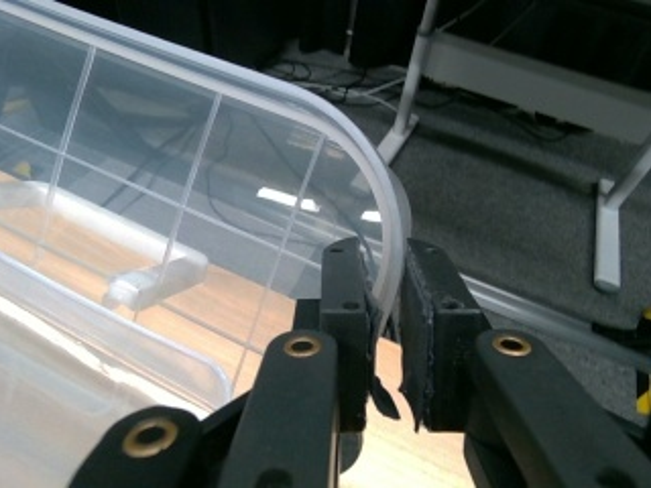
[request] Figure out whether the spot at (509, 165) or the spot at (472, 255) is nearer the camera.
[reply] The spot at (472, 255).
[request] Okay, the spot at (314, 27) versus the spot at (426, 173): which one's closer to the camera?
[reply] The spot at (426, 173).
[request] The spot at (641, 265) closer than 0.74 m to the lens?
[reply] No.
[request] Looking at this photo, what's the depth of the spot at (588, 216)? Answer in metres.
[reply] 1.42 m.
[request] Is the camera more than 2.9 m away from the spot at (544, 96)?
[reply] No.
